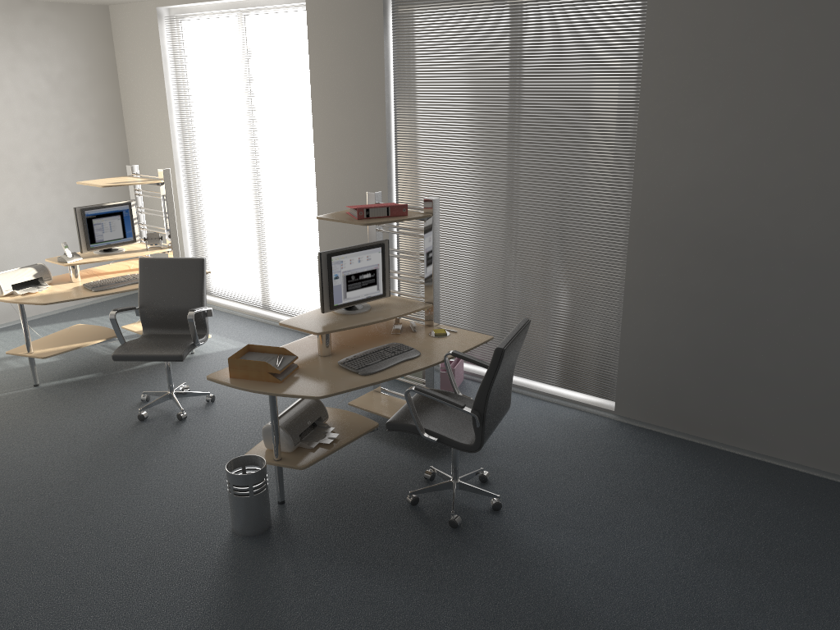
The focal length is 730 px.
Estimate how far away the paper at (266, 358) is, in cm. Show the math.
Endpoints: (239, 357), (292, 362)
True span ≈ 29.1 cm
Span in pixels = √((292 - 239)² + (362 - 357)²) = 53 px
Distance = focal length × true span / span in pixels = 730 × 29.1 / 53 = 400.8 cm
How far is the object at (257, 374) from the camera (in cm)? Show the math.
Endpoints: (229, 374), (298, 367)
True span ≈ 38.0 cm
Span in pixels = √((298 - 229)² + (374 - 367)²) = 69 px
Distance = focal length × true span / span in pixels = 730 × 38.0 / 69 = 402.0 cm
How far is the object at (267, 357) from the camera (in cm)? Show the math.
Endpoints: (231, 355), (293, 362)
True span ≈ 34.7 cm
Span in pixels = √((293 - 231)² + (362 - 355)²) = 62 px
Distance = focal length × true span / span in pixels = 730 × 34.7 / 62 = 408.6 cm
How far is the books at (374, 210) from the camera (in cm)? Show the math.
Endpoints: (347, 212), (408, 208)
True span ≈ 37.2 cm
Span in pixels = √((408 - 347)² + (212 - 208)²) = 61 px
Distance = focal length × true span / span in pixels = 730 × 37.2 / 61 = 445.2 cm
